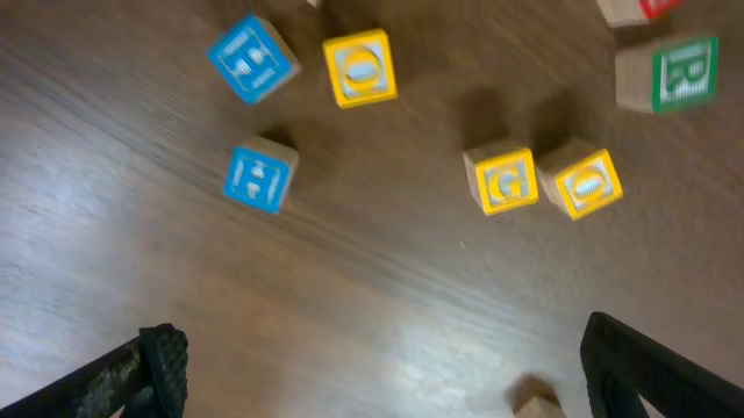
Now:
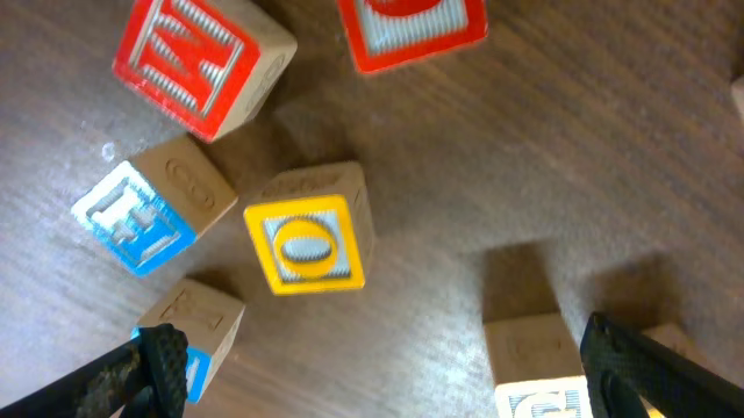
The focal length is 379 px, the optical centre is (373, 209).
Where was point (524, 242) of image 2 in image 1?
[485, 87]
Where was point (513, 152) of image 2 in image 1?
[475, 23]
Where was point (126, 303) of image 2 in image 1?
[205, 164]
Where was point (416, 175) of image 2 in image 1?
[418, 42]
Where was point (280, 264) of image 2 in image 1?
[344, 83]
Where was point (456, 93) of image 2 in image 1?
out of view
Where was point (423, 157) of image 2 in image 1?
[422, 29]
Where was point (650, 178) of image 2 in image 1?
[553, 37]
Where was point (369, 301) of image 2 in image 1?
[387, 141]
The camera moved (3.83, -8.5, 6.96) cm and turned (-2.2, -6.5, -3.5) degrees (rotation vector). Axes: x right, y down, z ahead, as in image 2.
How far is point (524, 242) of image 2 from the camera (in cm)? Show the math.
In image 1: (485, 87)
Lens distortion: small
Without the rotation = (485, 87) rotated by (2.2, 6.5, 3.5) degrees = (544, 74)
Disparity in y = 74 - 242 = -168 px
Pixels from centre = 74 - 209 = -135 px
Depth = (focal length * move down - pixels from centre * move ahead) / disparity = (379 * (-8.5) - (-135) * 6.96) / (-168) = (-3221.5 - (-939.6)) / (-168) = -2281.9 / (-168) = 13.6 cm
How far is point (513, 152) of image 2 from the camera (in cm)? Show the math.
In image 1: (475, 23)
Lens distortion: small
Without the rotation = (475, 23) rotated by (2.2, 6.5, 3.5) degrees = (538, 5)
Disparity in y = 5 - 152 = -147 px
Pixels from centre = 5 - 209 = -204 px
Depth = (focal length * move down - pixels from centre * move ahead) / disparity = (379 * (-8.5) - (-204) * 6.96) / (-147) = (-3221.5 - (-1419.84)) / (-147) = -1801.66 / (-147) = 12.3 cm
